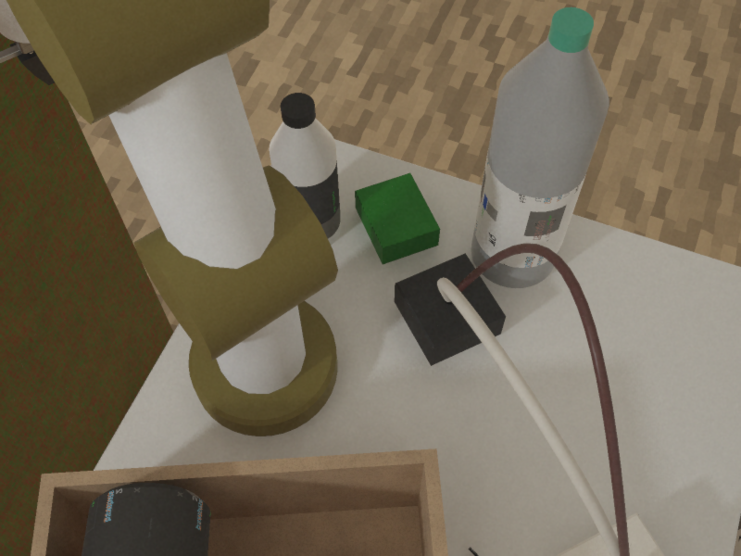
camera-to-block at (396, 218) distance	866 mm.
real distance the block at (396, 218) to the bottle at (539, 150)	223 mm.
front-most of pixel (502, 220), pixel (403, 12)	Pixel (502, 220).
the bottle at (539, 150) vs pixel (219, 223) nearer	Pixel (219, 223).
pixel (619, 128) z distance from camera	2006 mm.
real distance pixel (385, 543) to pixel (600, 162)	1416 mm.
estimated depth of pixel (634, 224)	1868 mm.
spatial distance pixel (619, 128) to pixel (403, 12)	635 mm.
